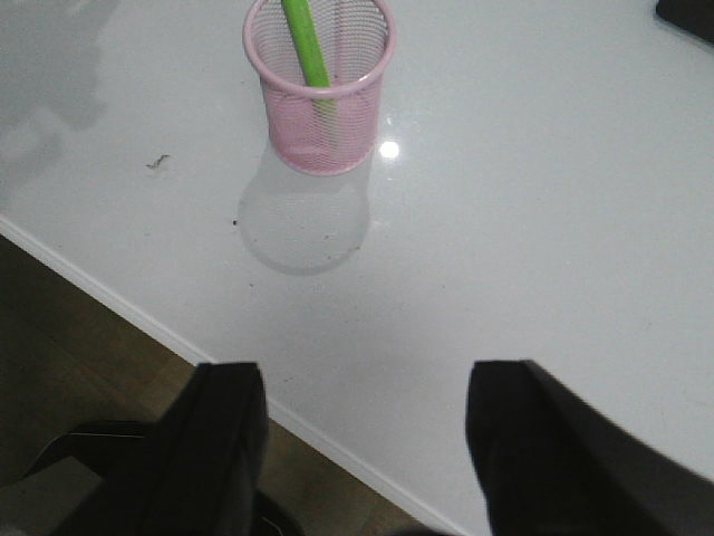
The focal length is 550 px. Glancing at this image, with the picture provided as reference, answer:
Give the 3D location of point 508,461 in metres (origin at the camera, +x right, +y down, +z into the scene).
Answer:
(0.027, 0.036, 0.096)

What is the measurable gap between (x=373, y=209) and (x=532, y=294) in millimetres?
124

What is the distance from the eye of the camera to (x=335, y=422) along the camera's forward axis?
339mm

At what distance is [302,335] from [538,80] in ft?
0.900

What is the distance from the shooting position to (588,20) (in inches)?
18.25

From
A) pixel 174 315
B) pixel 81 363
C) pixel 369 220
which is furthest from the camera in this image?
pixel 81 363

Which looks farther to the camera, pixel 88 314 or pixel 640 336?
pixel 88 314

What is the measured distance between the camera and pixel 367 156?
0.409 m

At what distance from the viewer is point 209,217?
388 mm

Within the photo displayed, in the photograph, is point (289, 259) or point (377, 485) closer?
point (377, 485)

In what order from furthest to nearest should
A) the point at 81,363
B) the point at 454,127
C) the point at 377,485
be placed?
1. the point at 81,363
2. the point at 454,127
3. the point at 377,485

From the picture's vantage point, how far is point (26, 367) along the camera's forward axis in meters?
1.101

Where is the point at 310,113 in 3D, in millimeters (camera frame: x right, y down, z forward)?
(-26, -85, 332)

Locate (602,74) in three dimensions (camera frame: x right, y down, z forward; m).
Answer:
(0.200, -0.145, 0.443)

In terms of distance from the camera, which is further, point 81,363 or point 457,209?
point 81,363

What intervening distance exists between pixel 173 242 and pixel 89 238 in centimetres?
5.7

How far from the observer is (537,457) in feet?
0.294

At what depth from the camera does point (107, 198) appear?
39.1 cm

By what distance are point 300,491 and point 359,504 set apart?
0.368ft

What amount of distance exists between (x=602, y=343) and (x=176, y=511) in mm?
347

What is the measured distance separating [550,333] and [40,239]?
1.146 ft

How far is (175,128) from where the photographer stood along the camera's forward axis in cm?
41.3

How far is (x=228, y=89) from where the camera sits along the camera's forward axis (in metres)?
0.427
